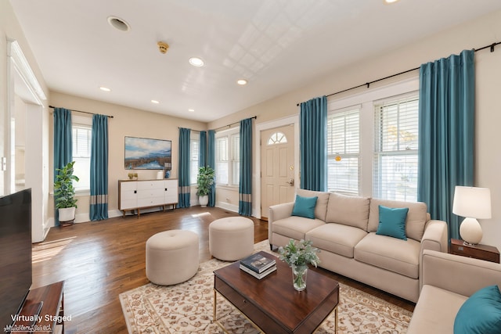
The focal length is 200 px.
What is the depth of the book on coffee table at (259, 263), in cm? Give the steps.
Edges: (245, 267), (271, 254)
Real span ≈ 24.7 cm
Apparent span = √((271 − 245)² + (267 − 254)²) = 29 px
Distance = focal length × real span / apparent span = 200 × 24.7 / 29 = 170.3 cm
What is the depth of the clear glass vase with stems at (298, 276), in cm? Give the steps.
Edges: (299, 265), (299, 291)
Real span ≈ 18.6 cm
Apparent span = 291 − 265 = 26 px
Distance = focal length × real span / apparent span = 200 × 18.6 / 26 = 143.1 cm
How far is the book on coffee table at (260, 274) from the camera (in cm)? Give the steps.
Edges: (239, 267), (276, 269)
Real span ≈ 30.9 cm
Apparent span = √((276 − 239)² + (269 − 267)²) = 37 px
Distance = focal length × real span / apparent span = 200 × 30.9 / 37 = 167.0 cm
